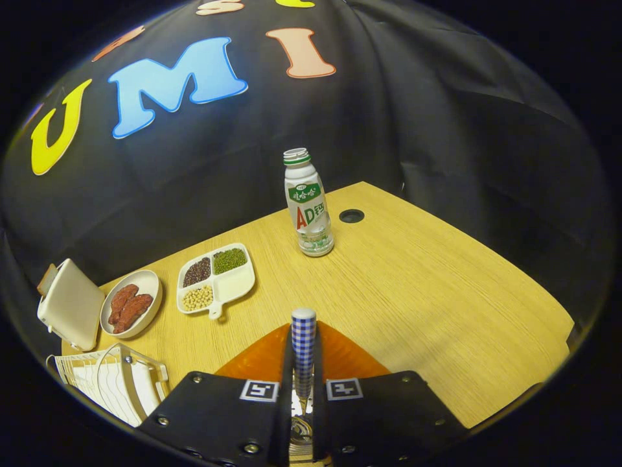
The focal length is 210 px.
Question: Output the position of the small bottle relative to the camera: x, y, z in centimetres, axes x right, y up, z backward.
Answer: (-0.5, 9.3, -26.9)

